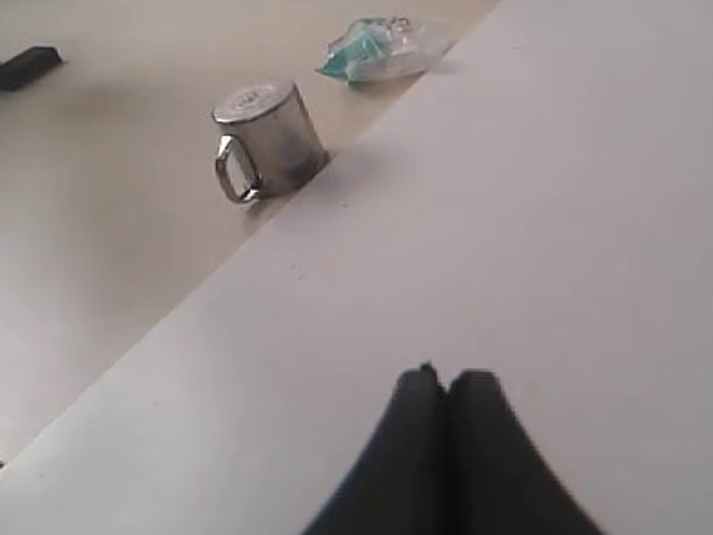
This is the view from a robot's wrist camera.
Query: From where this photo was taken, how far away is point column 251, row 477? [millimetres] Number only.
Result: 507
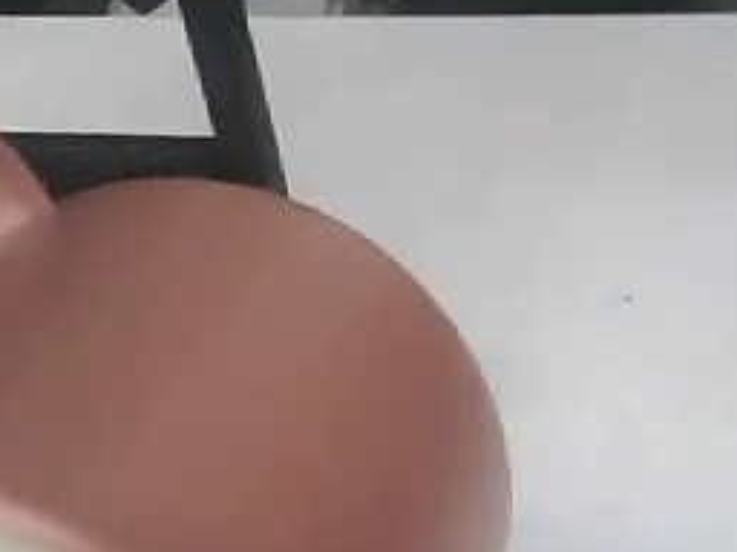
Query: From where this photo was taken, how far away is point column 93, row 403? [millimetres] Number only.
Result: 128
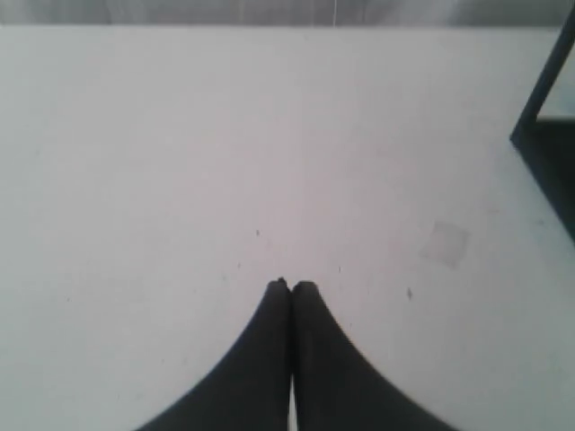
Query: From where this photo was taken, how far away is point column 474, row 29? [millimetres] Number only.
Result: 634
